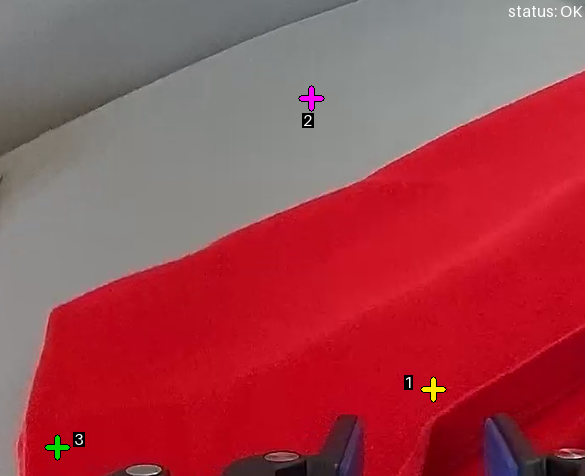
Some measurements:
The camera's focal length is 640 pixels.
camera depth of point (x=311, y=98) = 45.4 centimeters
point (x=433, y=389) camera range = 19.9 centimeters
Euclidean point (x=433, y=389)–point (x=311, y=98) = 29.8 centimeters
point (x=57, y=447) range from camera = 21.7 centimeters
